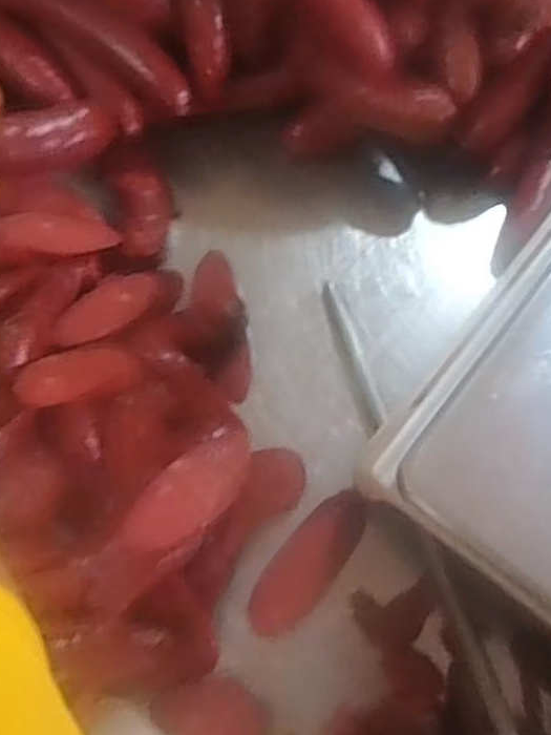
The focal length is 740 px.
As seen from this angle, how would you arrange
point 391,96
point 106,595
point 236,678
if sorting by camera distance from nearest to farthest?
point 106,595 → point 236,678 → point 391,96

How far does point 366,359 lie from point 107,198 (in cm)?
21.9

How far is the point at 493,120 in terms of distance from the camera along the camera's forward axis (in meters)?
0.489

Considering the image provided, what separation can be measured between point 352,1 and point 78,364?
270mm

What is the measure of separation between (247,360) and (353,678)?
0.646 ft

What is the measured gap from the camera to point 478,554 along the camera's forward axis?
0.354 m

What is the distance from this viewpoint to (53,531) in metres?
0.380

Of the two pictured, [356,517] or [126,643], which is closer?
[126,643]

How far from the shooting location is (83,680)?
379mm

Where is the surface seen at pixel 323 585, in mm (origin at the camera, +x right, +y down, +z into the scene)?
(29, 127, 441)

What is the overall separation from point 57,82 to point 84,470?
285 millimetres

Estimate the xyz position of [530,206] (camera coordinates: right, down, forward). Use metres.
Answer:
(0.171, -0.108, 0.490)

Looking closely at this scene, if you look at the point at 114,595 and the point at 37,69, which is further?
the point at 37,69

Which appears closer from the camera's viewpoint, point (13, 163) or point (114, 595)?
point (114, 595)

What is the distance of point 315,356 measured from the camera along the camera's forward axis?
490mm

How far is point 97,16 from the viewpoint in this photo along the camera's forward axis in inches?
19.50

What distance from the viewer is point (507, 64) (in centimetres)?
47.9

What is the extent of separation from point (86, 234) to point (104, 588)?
0.770ft

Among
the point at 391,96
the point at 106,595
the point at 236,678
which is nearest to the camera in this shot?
the point at 106,595

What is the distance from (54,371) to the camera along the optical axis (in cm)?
40.3

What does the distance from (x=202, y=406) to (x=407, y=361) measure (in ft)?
0.449

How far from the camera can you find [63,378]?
0.399 meters

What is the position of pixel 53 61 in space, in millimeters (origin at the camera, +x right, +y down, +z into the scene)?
(-156, -216, 522)
